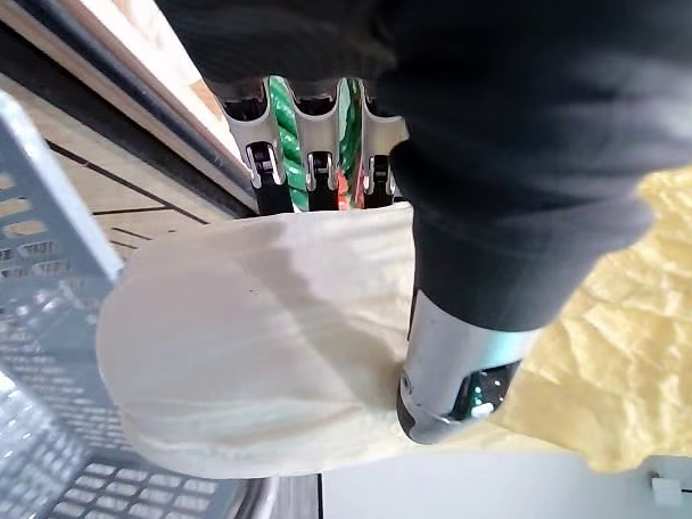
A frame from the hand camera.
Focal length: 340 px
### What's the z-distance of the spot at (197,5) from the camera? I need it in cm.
Around 6.4 centimeters

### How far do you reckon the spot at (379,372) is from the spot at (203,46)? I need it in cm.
Around 9.2 centimeters

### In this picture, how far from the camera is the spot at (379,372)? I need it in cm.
Around 10.1 centimeters

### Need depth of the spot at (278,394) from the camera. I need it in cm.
Around 10.1 centimeters

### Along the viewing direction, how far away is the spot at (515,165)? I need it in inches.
Around 1.9 inches

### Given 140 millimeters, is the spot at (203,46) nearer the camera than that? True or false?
True

